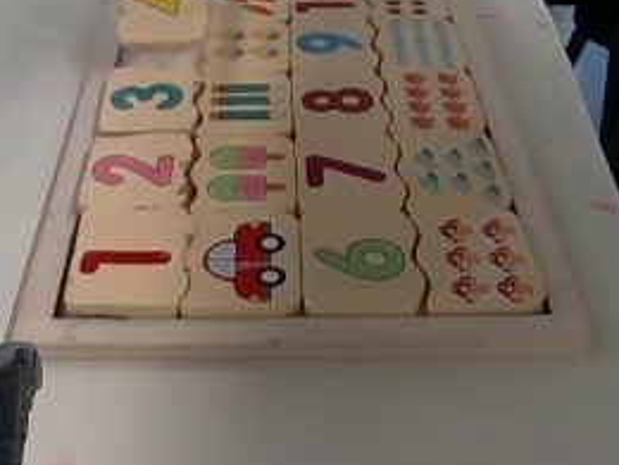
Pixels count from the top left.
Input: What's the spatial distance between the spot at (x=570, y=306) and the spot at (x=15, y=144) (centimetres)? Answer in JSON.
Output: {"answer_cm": 16.4}
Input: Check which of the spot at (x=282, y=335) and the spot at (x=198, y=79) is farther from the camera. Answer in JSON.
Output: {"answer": "spot at (x=198, y=79)"}
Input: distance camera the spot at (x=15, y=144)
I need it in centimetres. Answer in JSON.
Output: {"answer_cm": 27.7}
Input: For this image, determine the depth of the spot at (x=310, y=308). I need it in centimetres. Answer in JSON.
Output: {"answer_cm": 22.2}
